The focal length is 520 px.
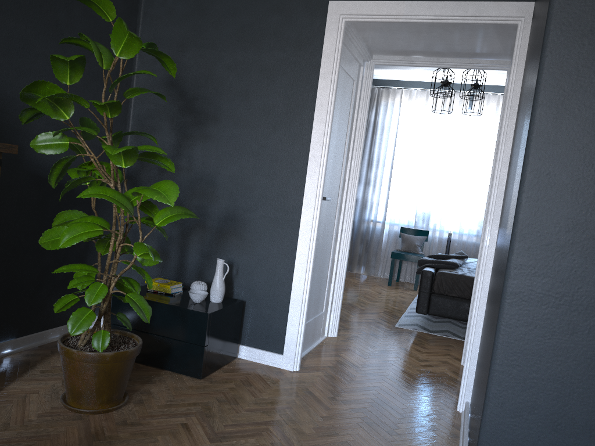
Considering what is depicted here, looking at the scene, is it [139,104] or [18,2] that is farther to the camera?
[139,104]

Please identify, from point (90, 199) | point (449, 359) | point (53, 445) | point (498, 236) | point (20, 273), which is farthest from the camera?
point (449, 359)

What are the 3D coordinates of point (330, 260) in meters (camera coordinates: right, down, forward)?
(0.26, 0.22, 3.93)

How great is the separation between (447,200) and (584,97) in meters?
5.71

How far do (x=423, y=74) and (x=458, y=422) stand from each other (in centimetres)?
573

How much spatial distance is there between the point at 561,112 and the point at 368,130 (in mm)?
6074

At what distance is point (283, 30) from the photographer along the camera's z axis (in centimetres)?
322

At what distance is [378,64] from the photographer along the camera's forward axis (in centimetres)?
397

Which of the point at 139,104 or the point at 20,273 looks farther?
the point at 139,104

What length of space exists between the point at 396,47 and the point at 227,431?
2.80 metres

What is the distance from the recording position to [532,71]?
2033mm

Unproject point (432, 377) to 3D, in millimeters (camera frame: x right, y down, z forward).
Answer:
(911, 985, 3475)

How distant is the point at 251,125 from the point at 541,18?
1813mm

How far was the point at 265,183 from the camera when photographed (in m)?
3.30

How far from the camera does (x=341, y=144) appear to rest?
3.76 metres

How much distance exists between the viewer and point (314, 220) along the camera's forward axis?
318 centimetres

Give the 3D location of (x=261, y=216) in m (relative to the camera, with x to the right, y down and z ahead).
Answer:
(-0.23, -0.09, 3.31)

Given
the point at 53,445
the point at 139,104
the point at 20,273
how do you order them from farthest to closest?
the point at 139,104
the point at 20,273
the point at 53,445

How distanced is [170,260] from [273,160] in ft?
3.31

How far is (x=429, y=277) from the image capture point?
4.67 metres

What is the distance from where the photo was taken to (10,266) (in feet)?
9.37

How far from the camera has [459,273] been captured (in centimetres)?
473

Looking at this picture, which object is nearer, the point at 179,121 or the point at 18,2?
the point at 18,2
